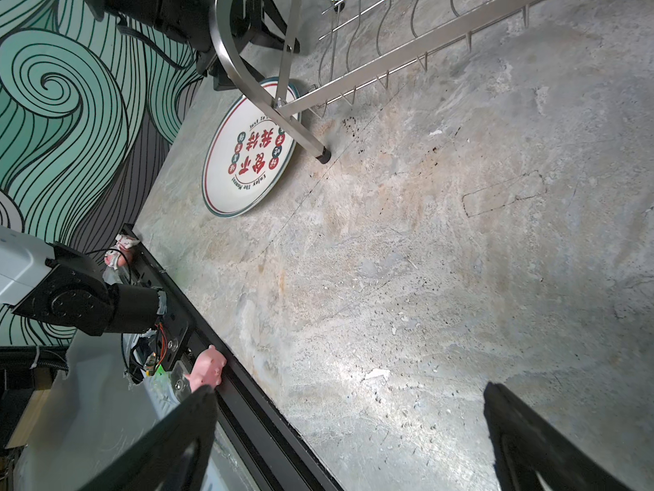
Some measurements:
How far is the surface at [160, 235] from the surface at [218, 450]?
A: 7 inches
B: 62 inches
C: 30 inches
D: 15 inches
D
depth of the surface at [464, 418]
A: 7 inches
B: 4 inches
A
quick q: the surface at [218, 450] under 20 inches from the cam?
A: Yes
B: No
A
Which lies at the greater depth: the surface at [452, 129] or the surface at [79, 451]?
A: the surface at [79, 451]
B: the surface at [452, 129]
A
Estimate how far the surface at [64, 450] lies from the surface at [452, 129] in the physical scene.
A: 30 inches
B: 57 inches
A
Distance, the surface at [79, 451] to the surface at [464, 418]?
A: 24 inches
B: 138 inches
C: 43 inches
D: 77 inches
A
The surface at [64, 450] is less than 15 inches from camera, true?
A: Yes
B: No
B
